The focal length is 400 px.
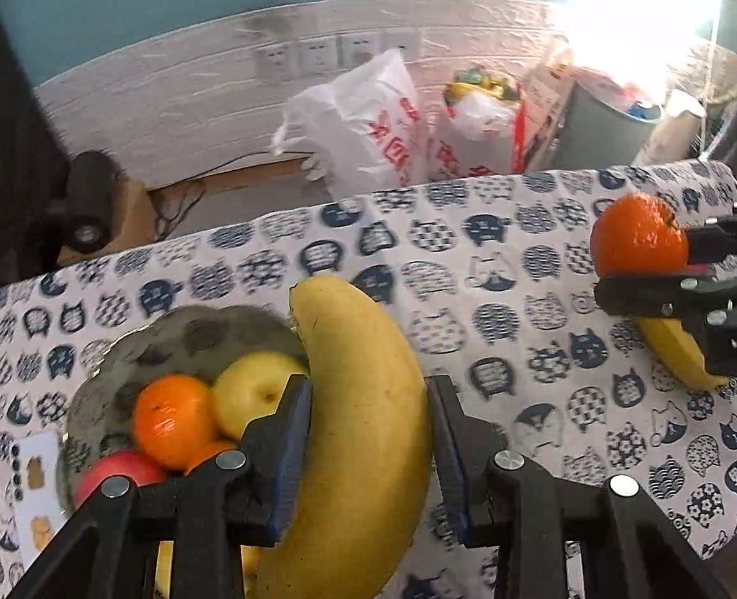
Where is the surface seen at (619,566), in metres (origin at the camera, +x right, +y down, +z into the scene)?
(0.044, 0.048, 0.047)

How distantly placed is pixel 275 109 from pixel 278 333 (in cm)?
68.5

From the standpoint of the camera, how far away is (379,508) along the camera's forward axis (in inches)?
3.54

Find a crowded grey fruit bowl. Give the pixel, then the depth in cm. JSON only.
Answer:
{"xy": [176, 326], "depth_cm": 28.3}

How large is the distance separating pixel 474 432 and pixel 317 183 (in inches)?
34.21

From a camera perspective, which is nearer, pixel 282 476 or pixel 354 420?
pixel 282 476

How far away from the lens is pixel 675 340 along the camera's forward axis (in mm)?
263

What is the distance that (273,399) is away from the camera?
208 millimetres

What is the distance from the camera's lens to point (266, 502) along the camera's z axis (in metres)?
0.07

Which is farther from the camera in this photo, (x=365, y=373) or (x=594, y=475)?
(x=594, y=475)

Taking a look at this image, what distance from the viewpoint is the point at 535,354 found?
0.941 ft

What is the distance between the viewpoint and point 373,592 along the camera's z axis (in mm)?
86

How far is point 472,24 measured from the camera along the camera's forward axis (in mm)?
665

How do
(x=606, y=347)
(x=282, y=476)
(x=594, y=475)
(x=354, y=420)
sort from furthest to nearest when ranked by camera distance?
(x=606, y=347)
(x=594, y=475)
(x=354, y=420)
(x=282, y=476)

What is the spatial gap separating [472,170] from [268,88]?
45.7cm

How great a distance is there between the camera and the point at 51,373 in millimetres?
286

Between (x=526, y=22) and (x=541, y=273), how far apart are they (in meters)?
0.71

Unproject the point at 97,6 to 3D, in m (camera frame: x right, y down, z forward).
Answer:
(-0.509, -0.543, 0.445)
